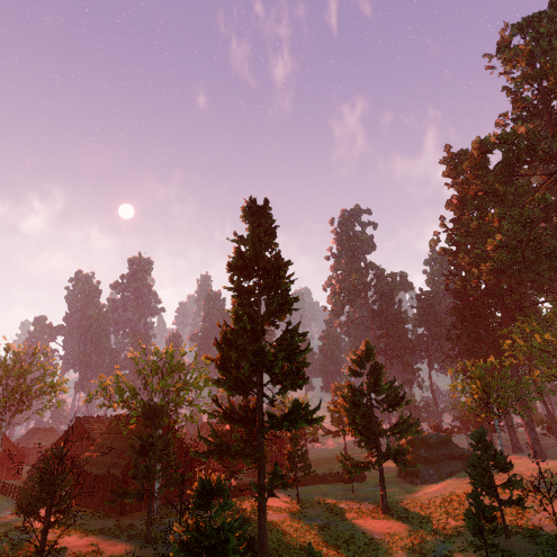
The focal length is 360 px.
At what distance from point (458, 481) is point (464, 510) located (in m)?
6.28

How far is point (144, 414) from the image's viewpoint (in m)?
25.5

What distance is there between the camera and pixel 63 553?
68.6 feet

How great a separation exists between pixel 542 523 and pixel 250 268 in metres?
25.3

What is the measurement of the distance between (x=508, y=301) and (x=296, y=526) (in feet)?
147

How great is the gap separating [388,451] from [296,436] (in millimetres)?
9057

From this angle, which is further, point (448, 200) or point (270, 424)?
point (448, 200)

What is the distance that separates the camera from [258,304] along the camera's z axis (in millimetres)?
25903

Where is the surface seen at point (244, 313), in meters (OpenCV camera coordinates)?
(-2.26, 2.32, 23.03)

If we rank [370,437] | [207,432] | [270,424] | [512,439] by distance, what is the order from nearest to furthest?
[270,424], [370,437], [512,439], [207,432]

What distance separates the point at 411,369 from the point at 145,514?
58507mm

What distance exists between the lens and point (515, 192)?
50076 mm

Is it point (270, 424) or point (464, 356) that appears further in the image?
point (464, 356)

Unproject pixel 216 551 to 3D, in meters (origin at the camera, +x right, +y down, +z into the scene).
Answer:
(-1.98, 8.62, 10.93)

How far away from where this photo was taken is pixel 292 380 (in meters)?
24.0

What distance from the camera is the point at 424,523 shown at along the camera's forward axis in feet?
89.1

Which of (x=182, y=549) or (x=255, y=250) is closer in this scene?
(x=182, y=549)

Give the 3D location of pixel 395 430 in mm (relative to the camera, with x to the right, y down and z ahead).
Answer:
(9679, 12839, 30454)

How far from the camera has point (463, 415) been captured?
64.0 m

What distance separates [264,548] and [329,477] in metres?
23.0

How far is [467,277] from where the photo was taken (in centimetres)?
5642

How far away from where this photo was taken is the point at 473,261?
4788cm

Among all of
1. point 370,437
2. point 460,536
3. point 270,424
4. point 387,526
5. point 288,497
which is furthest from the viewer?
point 288,497
